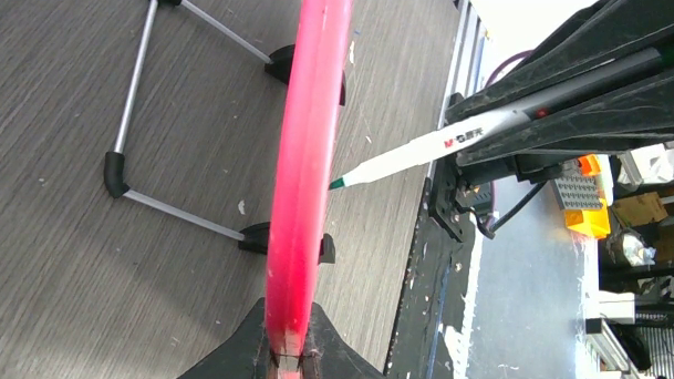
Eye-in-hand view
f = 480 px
the marker at (468, 132) axial distance ahead of gripper (cm)	6.5
the marker at (468, 132) lateral displacement from the jaws (cm)	6.7 to the right
